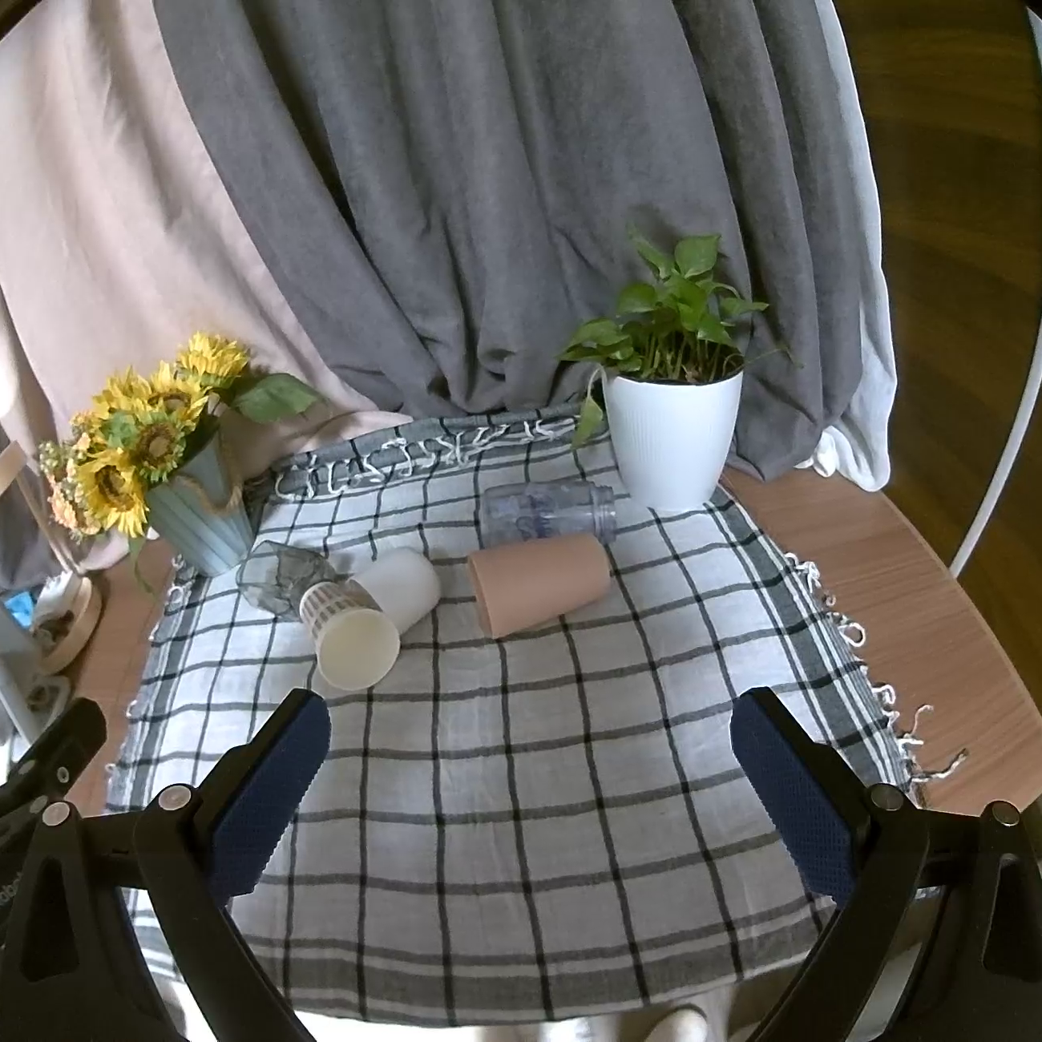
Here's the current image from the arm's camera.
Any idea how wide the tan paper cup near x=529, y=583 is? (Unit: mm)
66 millimeters

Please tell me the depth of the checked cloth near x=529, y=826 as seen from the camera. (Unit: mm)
296 millimeters

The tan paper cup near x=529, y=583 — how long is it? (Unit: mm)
111 millimeters

